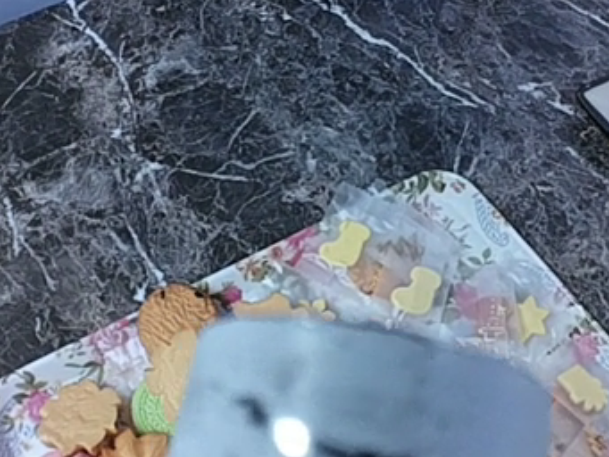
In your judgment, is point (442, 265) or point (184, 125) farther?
point (184, 125)

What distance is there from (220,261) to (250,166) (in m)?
0.068

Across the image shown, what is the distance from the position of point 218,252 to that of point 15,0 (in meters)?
0.361

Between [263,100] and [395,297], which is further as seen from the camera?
[263,100]

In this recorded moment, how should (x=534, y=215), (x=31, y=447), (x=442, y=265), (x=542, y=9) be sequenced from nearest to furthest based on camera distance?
1. (x=31, y=447)
2. (x=442, y=265)
3. (x=534, y=215)
4. (x=542, y=9)

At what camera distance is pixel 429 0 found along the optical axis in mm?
463

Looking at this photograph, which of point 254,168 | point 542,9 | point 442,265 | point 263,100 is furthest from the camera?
point 542,9

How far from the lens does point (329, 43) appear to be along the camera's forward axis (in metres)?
0.436

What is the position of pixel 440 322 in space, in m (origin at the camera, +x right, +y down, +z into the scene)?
(0.068, 0.048, 0.301)

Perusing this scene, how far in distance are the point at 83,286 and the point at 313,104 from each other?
0.188 m

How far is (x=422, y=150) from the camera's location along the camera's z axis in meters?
0.374

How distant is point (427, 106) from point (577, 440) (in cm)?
23.5

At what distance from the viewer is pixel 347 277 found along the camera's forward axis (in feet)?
1.030

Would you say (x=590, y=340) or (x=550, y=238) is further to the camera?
(x=550, y=238)

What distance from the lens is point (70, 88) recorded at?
41.9cm

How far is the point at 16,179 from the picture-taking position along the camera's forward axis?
37.3 cm

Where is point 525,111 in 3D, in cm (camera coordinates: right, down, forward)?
(15.0, -7.9, 39.1)

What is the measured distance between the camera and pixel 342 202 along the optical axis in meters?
0.354

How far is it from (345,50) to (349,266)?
189 mm

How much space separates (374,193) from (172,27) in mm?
230

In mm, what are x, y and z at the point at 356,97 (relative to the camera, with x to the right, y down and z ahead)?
(34, -88, 402)

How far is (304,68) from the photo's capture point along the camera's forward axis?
1.380ft

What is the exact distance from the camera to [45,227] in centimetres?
35.0
